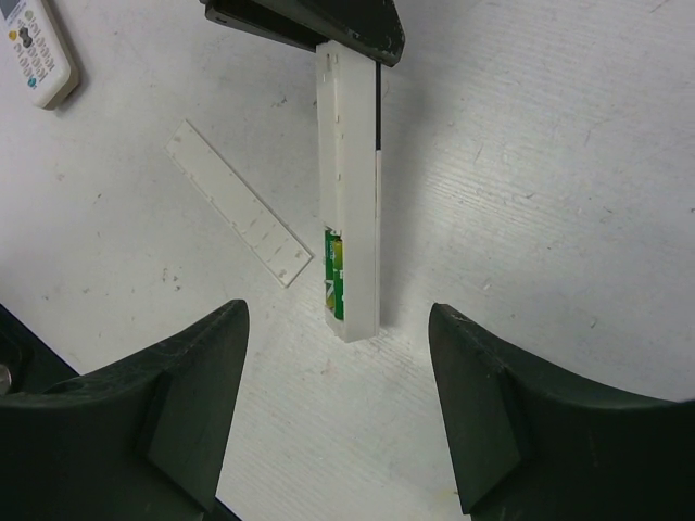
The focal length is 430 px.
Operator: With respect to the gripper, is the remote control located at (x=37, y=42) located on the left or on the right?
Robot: left
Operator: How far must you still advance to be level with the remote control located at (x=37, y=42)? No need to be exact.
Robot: 28 cm
